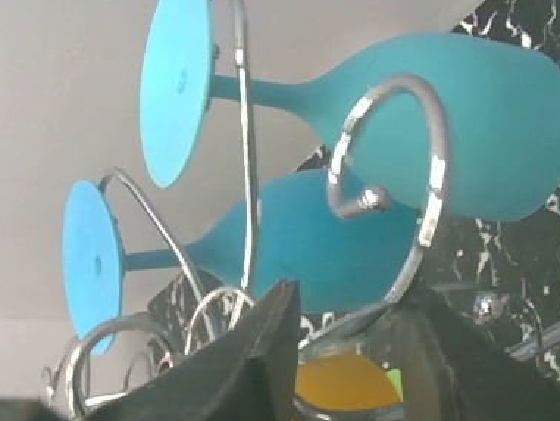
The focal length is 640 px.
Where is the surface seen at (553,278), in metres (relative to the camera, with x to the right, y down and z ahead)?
(0.206, 0.052, 0.460)

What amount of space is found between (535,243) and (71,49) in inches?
15.94

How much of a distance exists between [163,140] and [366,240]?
100 millimetres

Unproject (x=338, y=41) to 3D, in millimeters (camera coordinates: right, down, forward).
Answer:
(55, -154, 582)

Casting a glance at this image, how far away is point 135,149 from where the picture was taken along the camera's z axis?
681mm

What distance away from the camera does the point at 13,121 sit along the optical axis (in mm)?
613

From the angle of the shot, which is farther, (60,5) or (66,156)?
(66,156)

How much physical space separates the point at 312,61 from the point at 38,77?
23.7 cm

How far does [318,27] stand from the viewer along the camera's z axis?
0.56 meters

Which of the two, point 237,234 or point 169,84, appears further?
point 237,234

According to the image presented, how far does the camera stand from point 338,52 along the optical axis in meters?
0.59

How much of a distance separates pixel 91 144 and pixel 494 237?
1.324ft

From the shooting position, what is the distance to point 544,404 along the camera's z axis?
7.1 cm

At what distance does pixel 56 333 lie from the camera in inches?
42.14

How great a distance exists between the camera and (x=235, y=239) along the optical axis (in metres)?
0.27

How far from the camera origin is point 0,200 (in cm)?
73.0

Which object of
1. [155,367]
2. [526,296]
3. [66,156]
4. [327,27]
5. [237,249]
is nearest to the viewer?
[237,249]

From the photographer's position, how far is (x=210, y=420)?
0.07m

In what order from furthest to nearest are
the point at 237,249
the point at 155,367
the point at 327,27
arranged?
the point at 155,367 > the point at 327,27 > the point at 237,249

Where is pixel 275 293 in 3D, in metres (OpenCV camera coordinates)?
(-0.001, 0.017, 0.133)

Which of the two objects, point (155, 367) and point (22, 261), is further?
point (155, 367)

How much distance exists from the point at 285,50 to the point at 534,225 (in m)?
0.27

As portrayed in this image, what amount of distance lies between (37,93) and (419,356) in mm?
552
